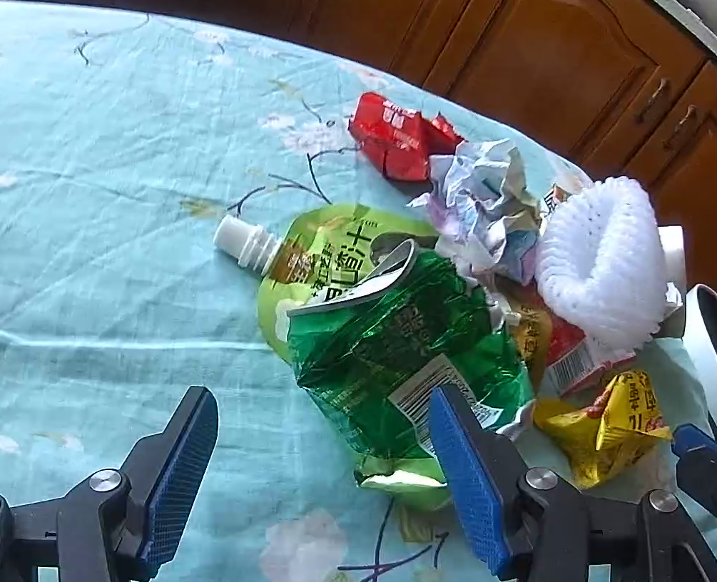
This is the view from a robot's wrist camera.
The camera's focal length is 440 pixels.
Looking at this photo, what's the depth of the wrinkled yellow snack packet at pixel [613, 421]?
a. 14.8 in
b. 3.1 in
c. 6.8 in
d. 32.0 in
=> c
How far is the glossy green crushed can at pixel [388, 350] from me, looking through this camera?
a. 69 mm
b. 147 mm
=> b
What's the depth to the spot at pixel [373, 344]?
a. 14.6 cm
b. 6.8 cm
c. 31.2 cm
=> a
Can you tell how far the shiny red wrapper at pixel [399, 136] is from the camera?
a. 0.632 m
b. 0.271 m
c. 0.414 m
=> b
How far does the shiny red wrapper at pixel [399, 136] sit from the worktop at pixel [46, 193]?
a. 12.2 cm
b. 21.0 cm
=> b
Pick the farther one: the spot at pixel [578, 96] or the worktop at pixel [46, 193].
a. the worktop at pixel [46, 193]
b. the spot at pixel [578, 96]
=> b
